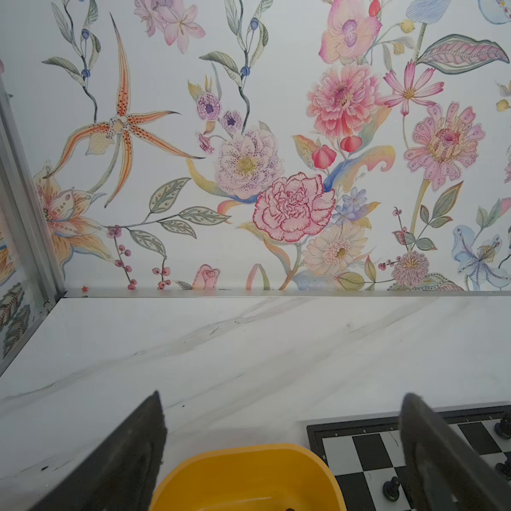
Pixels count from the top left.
What horizontal direction in the frame should the black pawn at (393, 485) be shifted so that it lines up with the gripper?
(A) left
(B) right
Answer:
(A)
In the wrist camera image, does the yellow tray at (259, 477) need to be moved right or left to be at the black pawn?
(A) right
(B) left
Answer:
(A)
